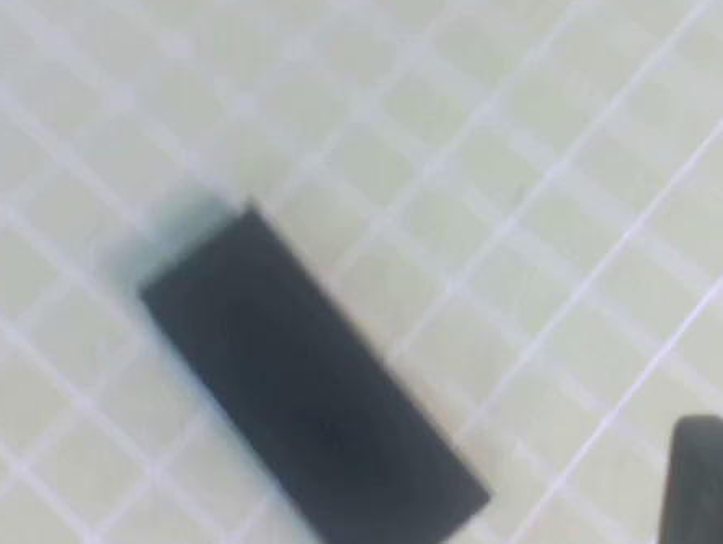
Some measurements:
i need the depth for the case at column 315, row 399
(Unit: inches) 16.6
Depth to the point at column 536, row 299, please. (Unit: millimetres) 470
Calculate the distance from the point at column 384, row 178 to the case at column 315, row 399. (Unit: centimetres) 12.6
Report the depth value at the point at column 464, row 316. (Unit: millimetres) 468
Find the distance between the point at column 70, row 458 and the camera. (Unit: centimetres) 45.3
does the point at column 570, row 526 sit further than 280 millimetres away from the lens Yes.
